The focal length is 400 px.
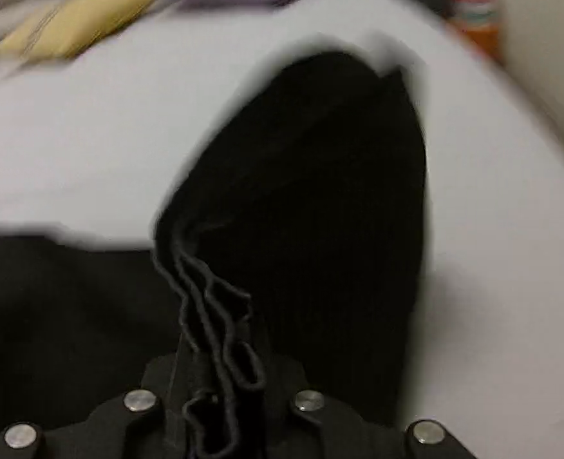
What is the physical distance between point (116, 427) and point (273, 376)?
3.8cm

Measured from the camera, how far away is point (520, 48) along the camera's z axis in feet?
4.462

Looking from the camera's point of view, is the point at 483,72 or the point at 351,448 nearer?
the point at 351,448

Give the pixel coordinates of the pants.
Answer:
(323,189)

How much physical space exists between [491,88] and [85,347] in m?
0.513

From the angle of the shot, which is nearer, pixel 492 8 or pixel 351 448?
pixel 351 448

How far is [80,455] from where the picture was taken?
0.057 metres

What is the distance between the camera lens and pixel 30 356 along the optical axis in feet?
0.684

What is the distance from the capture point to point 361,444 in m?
0.068

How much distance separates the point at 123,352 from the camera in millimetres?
219

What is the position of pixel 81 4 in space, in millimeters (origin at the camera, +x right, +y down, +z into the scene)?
(-520, -613, 853)

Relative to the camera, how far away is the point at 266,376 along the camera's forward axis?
0.089m

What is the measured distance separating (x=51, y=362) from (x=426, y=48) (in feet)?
2.031

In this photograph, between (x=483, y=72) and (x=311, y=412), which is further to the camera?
(x=483, y=72)

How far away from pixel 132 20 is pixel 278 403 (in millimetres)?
1136

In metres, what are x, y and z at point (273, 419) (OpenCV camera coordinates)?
(-0.001, 0.040, 0.078)

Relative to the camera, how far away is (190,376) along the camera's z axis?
0.087 m

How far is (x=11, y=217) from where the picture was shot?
41.3cm
